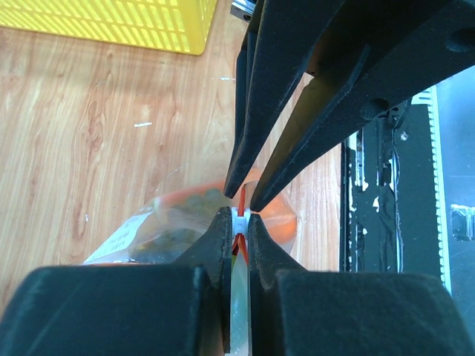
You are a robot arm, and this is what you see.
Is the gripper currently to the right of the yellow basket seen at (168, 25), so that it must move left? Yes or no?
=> yes
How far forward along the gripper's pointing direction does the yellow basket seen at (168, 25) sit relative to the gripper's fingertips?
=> about 0.313 m
